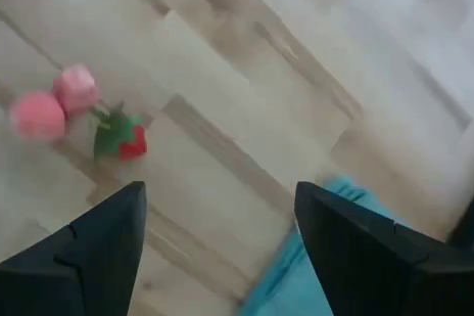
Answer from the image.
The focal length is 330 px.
After going 20 cm forward, am I still short of the pale pink berry seen at [74, 88]?
[a] Yes
[b] No
Answer: [b]
you need to point at the pale pink berry seen at [74, 88] - up or down in your camera picture?
[a] up
[b] down
Answer: [a]
Could you work out how far sideways the hand needs to shift to line up with the pale pink berry seen at [74, 88]?
[a] left 8.9 cm
[b] right 8.9 cm
Answer: [a]
